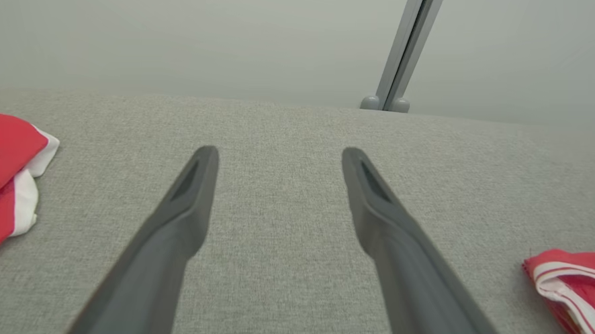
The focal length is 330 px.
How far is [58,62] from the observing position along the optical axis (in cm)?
61.1

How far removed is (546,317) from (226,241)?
0.713ft

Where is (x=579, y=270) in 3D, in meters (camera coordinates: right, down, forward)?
(0.178, 0.066, 0.212)

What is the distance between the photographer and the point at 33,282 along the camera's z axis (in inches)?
7.52

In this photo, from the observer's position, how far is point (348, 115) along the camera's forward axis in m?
0.406

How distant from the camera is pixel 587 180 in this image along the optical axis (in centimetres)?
35.5

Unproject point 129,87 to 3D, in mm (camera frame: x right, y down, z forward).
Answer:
(-351, -165, 659)

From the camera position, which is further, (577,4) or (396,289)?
(577,4)

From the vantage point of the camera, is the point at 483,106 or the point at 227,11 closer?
the point at 227,11

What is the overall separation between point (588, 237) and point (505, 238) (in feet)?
0.276

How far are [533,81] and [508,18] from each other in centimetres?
18.0

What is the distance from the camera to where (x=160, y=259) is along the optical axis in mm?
70

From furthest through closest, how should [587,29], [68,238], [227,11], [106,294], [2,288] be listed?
[587,29] → [227,11] → [68,238] → [2,288] → [106,294]

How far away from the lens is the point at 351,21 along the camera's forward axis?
1.964 feet

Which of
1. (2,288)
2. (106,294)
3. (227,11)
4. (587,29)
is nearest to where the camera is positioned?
(106,294)

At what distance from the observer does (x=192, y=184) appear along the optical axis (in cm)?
8.9

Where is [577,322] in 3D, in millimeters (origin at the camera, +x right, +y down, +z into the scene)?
(170, 95, 203)

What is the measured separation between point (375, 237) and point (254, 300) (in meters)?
0.144

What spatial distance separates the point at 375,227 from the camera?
8.0 cm

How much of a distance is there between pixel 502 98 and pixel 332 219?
2.233 ft

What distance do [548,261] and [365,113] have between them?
0.827 ft

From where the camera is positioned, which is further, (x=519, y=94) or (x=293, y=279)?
(x=519, y=94)

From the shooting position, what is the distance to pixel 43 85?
2.107ft
